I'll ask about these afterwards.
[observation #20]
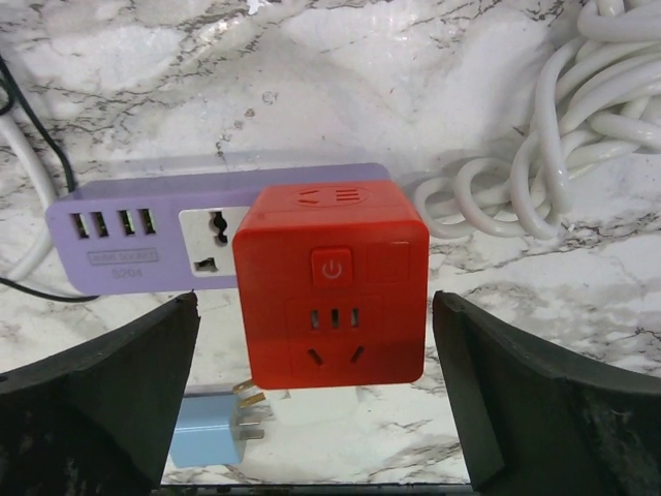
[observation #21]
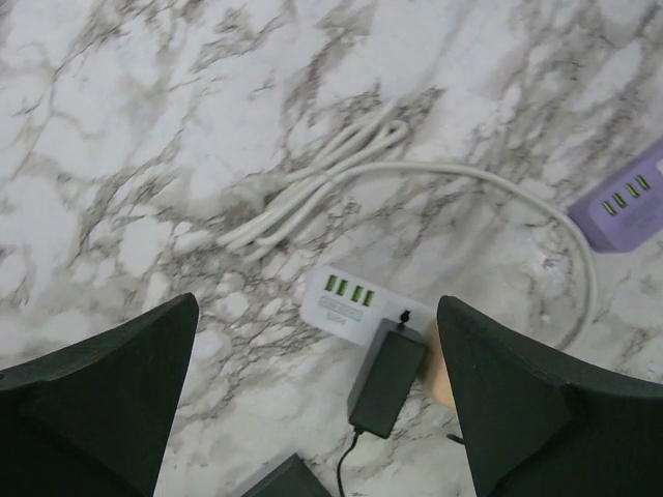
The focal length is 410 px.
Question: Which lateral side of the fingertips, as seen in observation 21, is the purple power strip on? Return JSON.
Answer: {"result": "right"}

